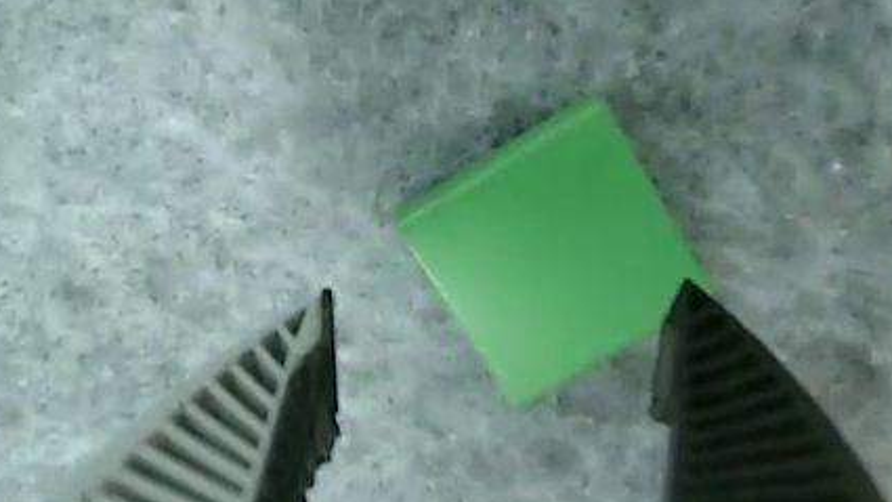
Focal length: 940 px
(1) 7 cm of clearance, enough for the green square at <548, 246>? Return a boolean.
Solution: true
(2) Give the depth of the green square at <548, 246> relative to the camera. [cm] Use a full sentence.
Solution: The distance between the lens and the green square at <548, 246> is 14.0 cm.
